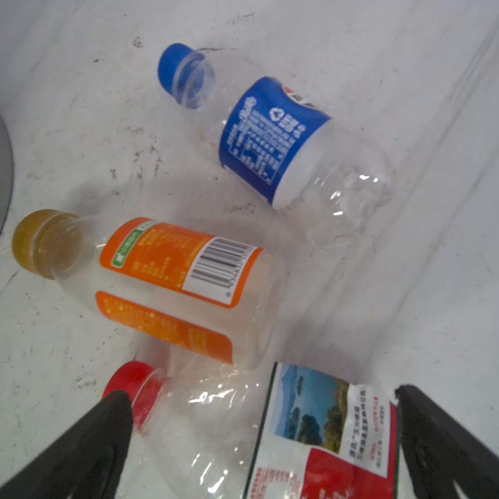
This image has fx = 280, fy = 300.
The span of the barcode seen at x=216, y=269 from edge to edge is 2.3 cm.
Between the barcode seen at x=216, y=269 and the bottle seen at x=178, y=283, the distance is 1.9 cm.
